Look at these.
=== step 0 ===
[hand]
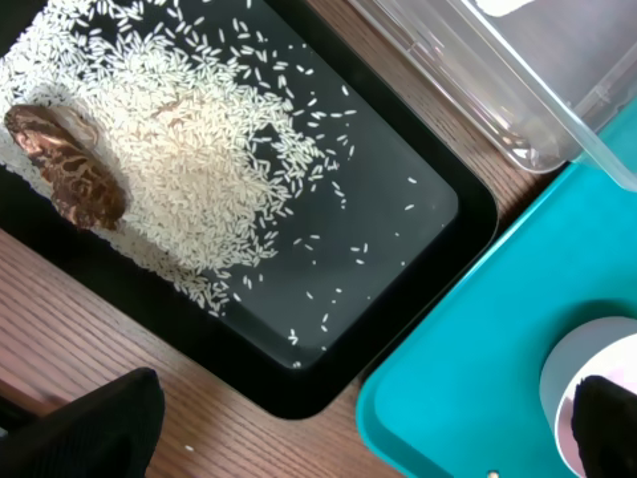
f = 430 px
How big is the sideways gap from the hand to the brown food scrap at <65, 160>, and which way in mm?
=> left by 160mm
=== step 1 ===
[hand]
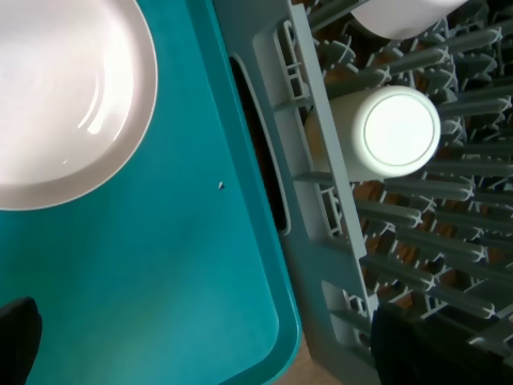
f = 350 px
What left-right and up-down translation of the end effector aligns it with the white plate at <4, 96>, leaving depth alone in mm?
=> left by 141mm / up by 27mm
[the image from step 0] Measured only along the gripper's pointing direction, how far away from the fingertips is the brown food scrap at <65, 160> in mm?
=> 149mm
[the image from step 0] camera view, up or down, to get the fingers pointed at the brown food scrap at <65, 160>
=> up
